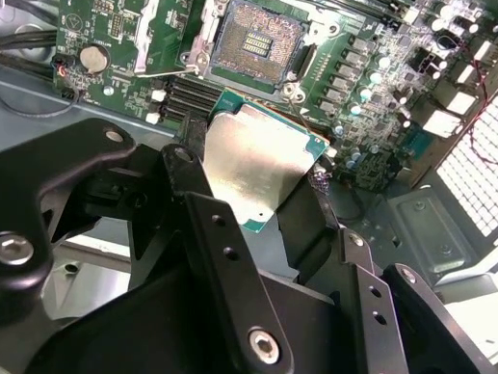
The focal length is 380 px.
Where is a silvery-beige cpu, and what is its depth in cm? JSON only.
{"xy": [249, 160], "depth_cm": 14.4}
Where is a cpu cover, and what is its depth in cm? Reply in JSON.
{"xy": [166, 24], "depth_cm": 27.6}
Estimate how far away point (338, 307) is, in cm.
9.3
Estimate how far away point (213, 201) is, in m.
0.095
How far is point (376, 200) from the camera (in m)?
0.327
